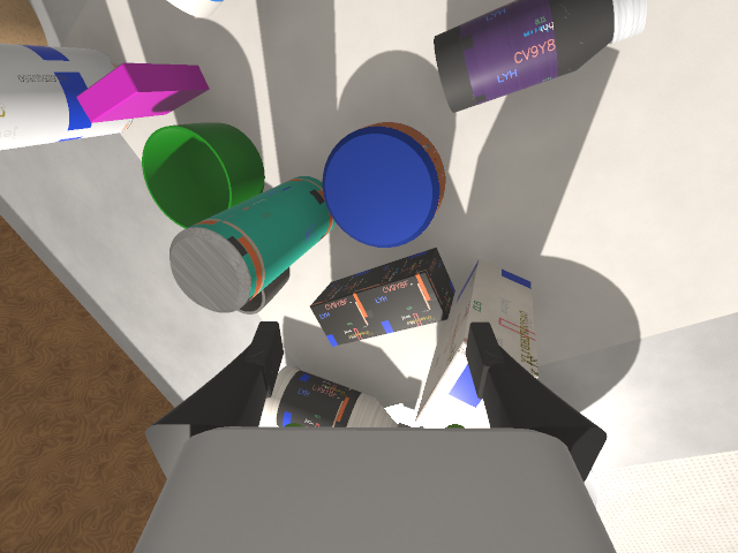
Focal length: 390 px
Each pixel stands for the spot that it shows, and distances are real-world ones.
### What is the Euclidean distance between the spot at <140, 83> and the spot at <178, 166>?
Roughly 0.087 m.

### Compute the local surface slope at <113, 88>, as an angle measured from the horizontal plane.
Roughly 0 deg.

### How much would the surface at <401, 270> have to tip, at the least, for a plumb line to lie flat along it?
Roughly 0 deg.

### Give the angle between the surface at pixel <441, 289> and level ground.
Roughly 89 deg.

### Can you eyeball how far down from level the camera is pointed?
Roughly 57 deg.

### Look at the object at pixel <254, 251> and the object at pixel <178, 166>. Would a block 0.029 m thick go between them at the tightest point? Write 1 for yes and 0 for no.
0

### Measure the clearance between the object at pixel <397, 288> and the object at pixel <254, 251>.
Roughly 0.042 m.

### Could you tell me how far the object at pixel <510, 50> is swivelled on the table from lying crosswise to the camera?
Roughly 20 deg.

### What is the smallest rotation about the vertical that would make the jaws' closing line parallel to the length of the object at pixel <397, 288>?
Roughly 27 deg.

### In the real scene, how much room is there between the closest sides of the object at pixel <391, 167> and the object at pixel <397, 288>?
Roughly 0.019 m.

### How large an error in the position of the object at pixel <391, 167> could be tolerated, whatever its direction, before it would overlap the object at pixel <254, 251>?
Roughly 0.005 m.

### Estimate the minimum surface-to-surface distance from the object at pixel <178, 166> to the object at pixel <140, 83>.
Roughly 0.019 m.

